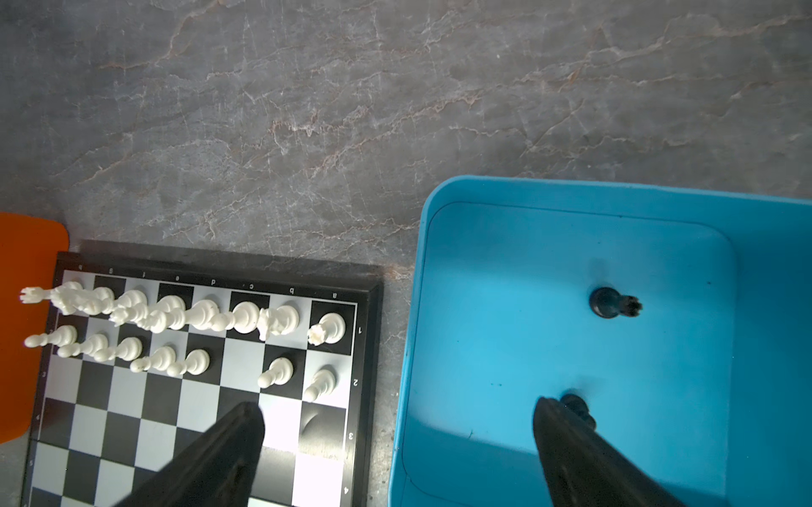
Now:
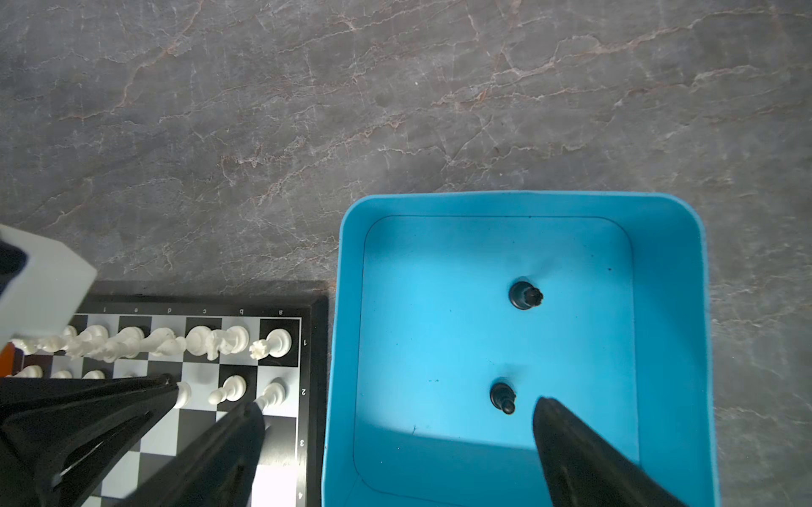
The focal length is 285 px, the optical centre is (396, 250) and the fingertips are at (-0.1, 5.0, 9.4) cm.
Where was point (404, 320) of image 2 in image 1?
[469, 317]
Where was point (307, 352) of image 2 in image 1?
[361, 341]
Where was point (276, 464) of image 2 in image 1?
[321, 455]
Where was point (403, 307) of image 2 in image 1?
[468, 303]
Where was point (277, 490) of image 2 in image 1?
[322, 481]
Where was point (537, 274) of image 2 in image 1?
[623, 281]
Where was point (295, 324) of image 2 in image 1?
[350, 310]
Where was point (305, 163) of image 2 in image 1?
[365, 136]
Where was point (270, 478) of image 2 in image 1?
[314, 468]
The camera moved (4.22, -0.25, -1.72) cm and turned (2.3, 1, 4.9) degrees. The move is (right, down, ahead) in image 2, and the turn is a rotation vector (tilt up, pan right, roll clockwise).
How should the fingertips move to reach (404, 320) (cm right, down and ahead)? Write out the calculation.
Match in image 1: (469, 317)
Lens distortion: small
With the camera's turn undone = (469, 317) rotated by (-2.3, -1, -4.9) degrees = (470, 323)
Parallax in x = 470 − 404 = 66 px
Pixels from centre = 470 − 396 = 74 px
Depth = (focal length × move right − pixels from centre × move ahead) ÷ parallax = (285 × 4.22 − 74 × (-1.72)) ÷ 66 = (1202.7 − (-127.28)) ÷ 66 = 1329.98 ÷ 66 = 20.2 cm
Right of the camera ≈ 0.6 cm
Down from the camera ≈ 4.7 cm
Offset = (right, down, depth) − fingertips = (0.6, 4.7, 20.2) − (-0.1, 5.0, 9.4) = (0.7, -0.3, 10.8) cm
Between the fingers? no
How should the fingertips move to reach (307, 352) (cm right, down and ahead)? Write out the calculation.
Match in image 1: (361, 341)
Lens distortion: small
With the camera's turn undone = (361, 341) rotated by (-2.3, -1, -4.9) degrees = (364, 357)
Parallax in x = 364 − 307 = 57 px
Pixels from centre = 364 − 396 = -32 px
Depth = (focal length × move right − pixels from centre × move ahead) ÷ parallax = (285 × 4.22 − (-32) × (-1.72)) ÷ 57 = (1202.7 − 55.04) ÷ 57 = 1147.66 ÷ 57 = 20.1 cm
Right of the camera ≈ -6.3 cm
Down from the camera ≈ 6.7 cm
Offset = (right, down, depth) − fingertips = (-6.3, 6.7, 20.1) − (-0.1, 5.0, 9.4) = (-6.2, 1.7, 10.7) cm
Between the fingers? no
